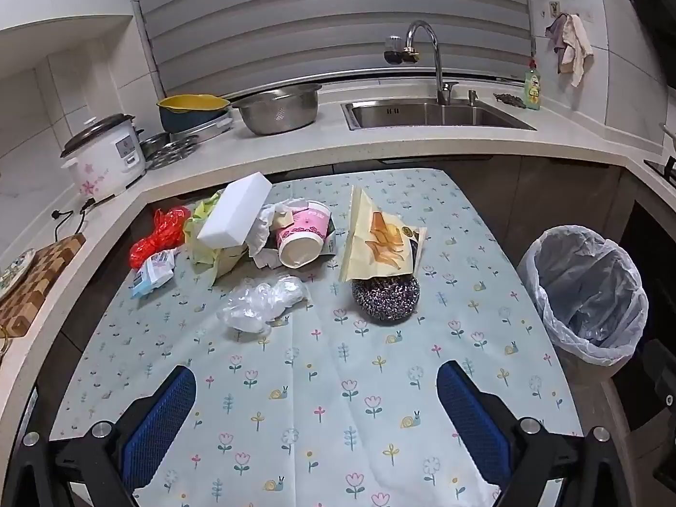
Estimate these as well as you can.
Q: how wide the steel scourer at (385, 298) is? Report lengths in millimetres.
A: 73 mm
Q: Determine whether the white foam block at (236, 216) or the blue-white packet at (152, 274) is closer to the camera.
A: The white foam block
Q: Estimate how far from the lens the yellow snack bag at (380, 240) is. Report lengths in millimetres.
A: 322 mm
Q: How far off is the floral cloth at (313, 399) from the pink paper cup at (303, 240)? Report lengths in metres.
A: 0.186 m
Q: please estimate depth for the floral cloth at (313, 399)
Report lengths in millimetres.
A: 281 mm
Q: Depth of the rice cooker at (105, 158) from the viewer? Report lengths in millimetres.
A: 631 mm
